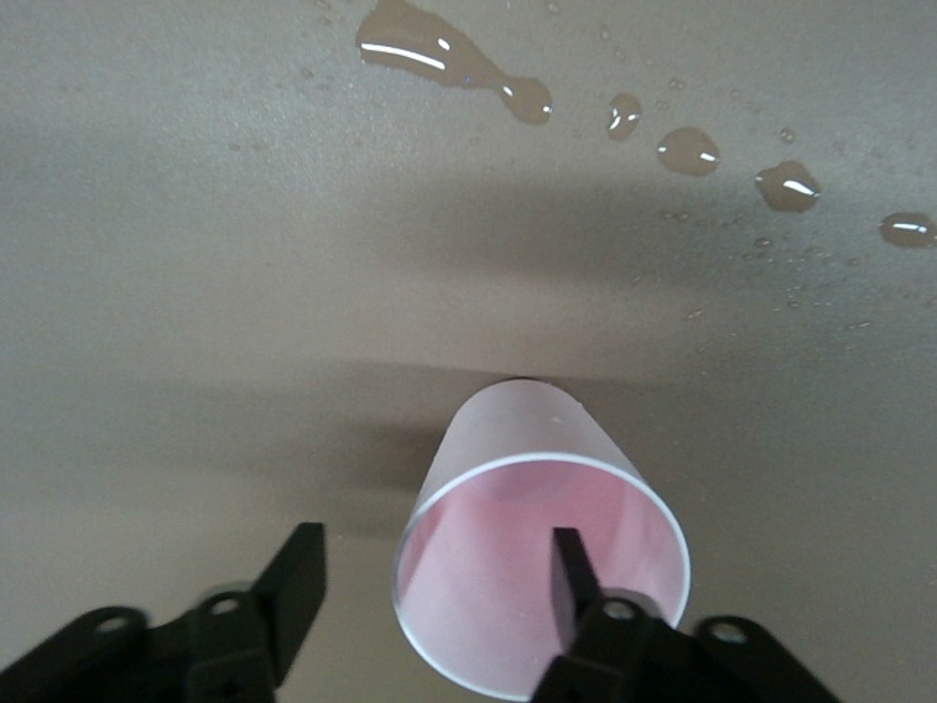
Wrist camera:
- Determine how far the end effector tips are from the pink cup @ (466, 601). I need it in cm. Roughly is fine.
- about 2 centimeters
